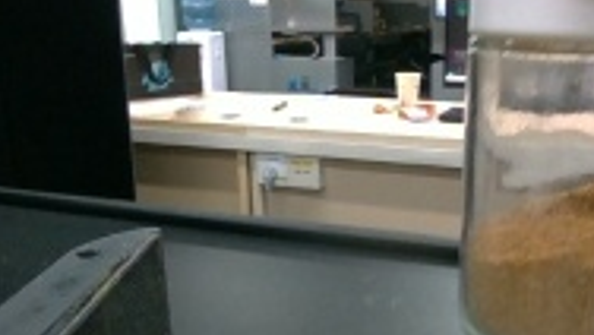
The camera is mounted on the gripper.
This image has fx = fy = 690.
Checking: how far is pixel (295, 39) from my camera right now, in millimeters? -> approx. 5165mm
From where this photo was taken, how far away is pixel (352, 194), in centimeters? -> approx. 163cm
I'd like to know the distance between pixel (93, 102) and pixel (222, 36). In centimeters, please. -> approx. 383cm
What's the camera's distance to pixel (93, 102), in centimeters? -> approx. 141cm
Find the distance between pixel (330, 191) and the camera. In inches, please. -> approx. 65in
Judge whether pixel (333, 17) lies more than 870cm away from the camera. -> no
